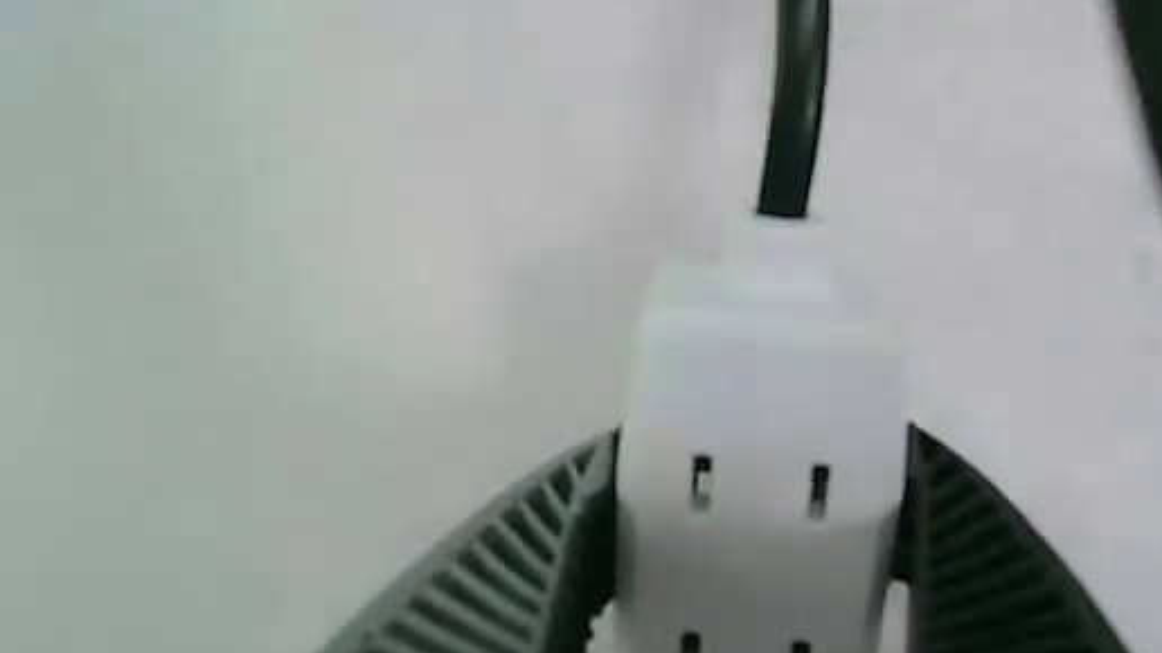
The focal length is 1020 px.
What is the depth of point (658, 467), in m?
0.114
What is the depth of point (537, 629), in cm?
9.4
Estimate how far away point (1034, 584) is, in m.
0.099
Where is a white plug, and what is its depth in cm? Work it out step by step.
Location: (703, 575)
Edges: (620, 454), (903, 478)
Apparent span = √((903 − 620)² + (478 − 454)²) = 284 px
True span ≈ 3.1 cm
Depth = focal length × true span / apparent span = 1020 × 3.1 / 284 = 11.1 cm
